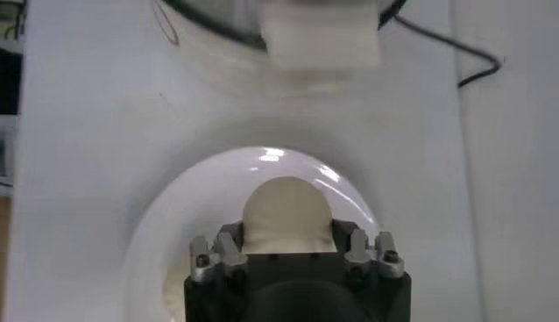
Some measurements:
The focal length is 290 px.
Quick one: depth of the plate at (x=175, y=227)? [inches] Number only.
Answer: 13.2
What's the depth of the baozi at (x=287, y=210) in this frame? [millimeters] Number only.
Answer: 231
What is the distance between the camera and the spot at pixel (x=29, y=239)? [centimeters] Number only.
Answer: 32.0
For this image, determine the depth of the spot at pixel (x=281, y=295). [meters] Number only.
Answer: 0.125
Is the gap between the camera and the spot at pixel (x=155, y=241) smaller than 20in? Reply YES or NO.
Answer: YES
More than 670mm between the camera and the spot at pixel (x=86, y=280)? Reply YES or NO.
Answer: NO
